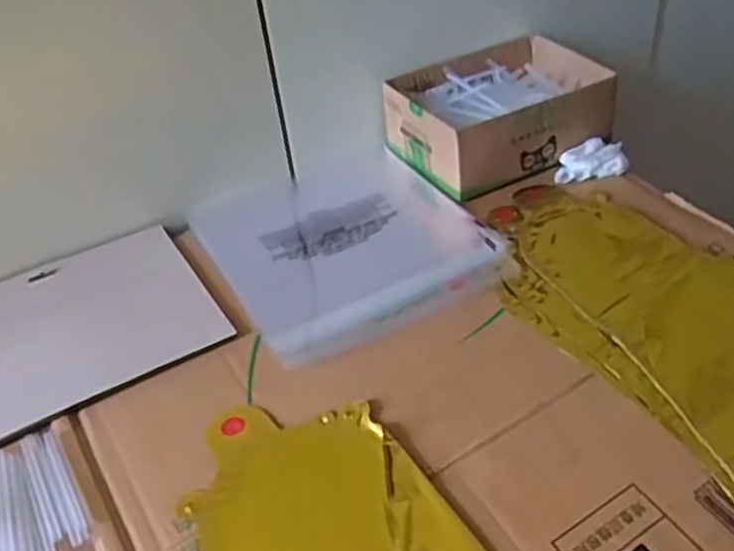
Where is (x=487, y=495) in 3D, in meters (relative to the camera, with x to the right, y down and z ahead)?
(0.072, 0.131, 0.444)

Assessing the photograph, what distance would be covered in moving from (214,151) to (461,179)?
0.27m

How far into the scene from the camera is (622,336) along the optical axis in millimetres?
523

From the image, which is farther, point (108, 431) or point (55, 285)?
point (55, 285)

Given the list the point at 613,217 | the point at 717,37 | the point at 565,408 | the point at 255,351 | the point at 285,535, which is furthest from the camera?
the point at 717,37

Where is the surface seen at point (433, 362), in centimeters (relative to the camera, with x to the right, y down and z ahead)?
(4.7, 6.2, 53.2)

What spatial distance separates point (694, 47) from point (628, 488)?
3.218ft

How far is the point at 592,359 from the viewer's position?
0.52m

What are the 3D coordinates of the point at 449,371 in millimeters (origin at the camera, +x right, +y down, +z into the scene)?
(58, 67, 525)

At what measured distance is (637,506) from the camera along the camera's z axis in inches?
16.82

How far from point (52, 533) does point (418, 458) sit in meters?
0.21

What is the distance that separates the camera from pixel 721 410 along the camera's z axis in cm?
46.2

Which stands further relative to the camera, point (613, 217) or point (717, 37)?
point (717, 37)

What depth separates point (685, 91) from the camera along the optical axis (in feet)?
4.01

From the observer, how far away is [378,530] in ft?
1.41

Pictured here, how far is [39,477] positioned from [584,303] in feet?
1.26

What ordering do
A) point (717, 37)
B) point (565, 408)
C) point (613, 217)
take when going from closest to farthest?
point (565, 408)
point (613, 217)
point (717, 37)

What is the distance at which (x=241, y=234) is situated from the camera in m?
0.80

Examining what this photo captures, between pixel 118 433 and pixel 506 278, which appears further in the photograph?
pixel 506 278

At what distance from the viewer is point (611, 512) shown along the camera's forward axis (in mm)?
427

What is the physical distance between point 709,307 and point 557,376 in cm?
12.6

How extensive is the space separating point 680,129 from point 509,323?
0.89 metres

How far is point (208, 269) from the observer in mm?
636
